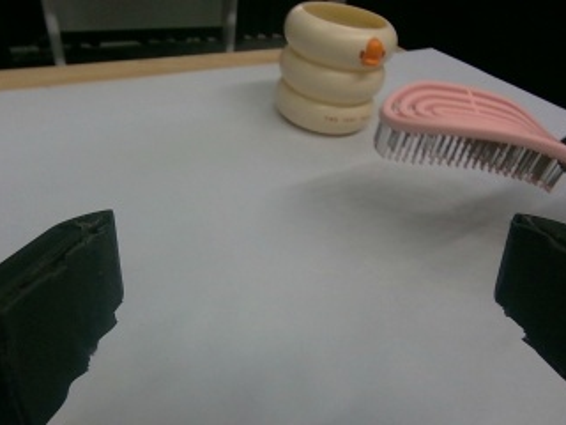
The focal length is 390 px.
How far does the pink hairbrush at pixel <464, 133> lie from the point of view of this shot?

Approximately 22.0 cm.

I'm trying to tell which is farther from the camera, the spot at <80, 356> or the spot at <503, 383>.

The spot at <503, 383> is farther.

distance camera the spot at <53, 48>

The camera is 145.1 cm from the spot at <53, 48>.

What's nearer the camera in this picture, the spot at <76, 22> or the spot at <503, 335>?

That would be the spot at <503, 335>.

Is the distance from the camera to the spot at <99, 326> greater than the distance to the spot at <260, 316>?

No.

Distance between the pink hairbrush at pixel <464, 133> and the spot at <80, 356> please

Looks like 21.8 cm.

